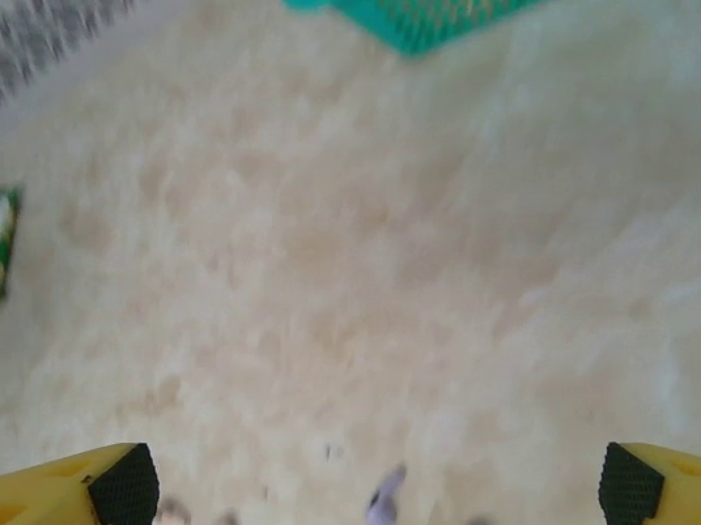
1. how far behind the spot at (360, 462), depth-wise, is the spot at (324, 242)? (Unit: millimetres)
~70 mm.
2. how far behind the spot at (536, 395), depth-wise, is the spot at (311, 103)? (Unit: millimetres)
~165 mm.
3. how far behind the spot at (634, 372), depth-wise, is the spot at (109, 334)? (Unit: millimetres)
~226 mm.
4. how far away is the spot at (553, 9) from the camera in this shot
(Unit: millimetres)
~331 mm.
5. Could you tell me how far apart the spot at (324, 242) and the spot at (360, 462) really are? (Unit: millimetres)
~151 mm.
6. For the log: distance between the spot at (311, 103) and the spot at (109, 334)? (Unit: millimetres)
~270 mm.
